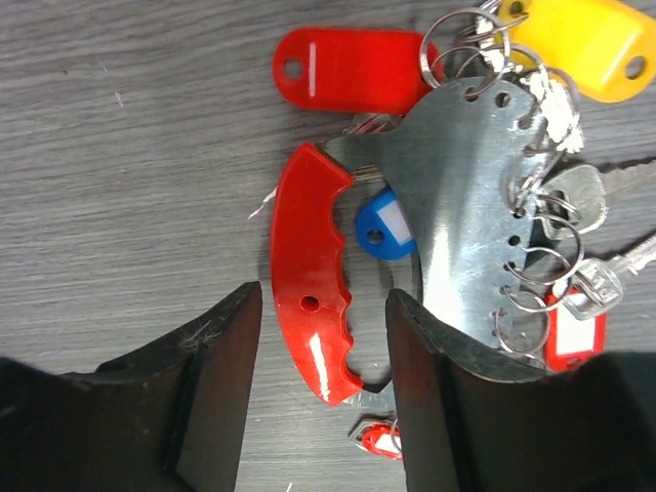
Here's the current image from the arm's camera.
- Looking at this picture, how long is the red-tagged key at 329,69? Round it. Say it as you would aloud.
- Four centimetres.
- I'd like the distance from the camera to the red-tagged key at 329,69. Round it. Say it as you would aloud.
- Eleven centimetres.
